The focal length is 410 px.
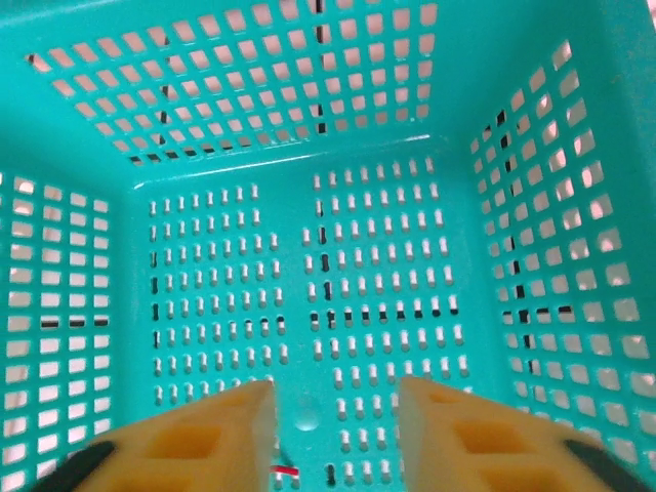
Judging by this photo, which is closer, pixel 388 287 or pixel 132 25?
pixel 132 25

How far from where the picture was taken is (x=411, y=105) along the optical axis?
0.201 metres

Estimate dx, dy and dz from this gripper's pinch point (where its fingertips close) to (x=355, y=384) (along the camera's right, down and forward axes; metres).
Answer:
(0.012, 0.035, 0.114)

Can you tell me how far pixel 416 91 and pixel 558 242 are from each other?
3.82 inches

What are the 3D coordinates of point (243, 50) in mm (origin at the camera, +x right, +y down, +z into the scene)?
(-36, -85, 171)

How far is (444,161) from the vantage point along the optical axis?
0.700ft

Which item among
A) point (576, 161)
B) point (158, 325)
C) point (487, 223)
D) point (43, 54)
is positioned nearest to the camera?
point (576, 161)

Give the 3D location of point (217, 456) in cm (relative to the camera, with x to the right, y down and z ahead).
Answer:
(-1.7, 3.1, 6.1)

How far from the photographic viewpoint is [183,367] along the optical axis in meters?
0.219

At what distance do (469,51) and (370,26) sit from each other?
0.043 m

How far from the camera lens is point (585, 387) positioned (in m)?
0.137

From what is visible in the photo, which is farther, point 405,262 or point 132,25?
point 405,262

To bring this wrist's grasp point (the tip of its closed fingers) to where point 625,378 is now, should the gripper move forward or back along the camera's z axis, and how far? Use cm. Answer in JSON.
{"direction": "forward", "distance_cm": 2.5}

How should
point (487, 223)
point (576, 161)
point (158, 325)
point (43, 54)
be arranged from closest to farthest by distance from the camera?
1. point (576, 161)
2. point (43, 54)
3. point (487, 223)
4. point (158, 325)

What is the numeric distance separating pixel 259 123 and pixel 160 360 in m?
0.140

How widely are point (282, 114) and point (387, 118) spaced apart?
2.16 inches

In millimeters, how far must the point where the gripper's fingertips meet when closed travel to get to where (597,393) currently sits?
95

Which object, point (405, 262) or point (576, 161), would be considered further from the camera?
point (405, 262)

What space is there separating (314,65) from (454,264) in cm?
11.7

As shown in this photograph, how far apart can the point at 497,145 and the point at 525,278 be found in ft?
0.196

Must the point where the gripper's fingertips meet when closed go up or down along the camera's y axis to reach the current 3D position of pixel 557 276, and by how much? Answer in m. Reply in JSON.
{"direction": "up", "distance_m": 0.025}

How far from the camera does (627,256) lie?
11.4 centimetres

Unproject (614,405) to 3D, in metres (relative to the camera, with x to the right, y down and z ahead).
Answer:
(0.089, 0.048, 0.125)

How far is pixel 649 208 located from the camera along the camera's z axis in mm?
106

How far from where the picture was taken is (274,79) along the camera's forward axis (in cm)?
18.1

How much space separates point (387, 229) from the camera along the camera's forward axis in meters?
0.217

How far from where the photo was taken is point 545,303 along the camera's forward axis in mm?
156
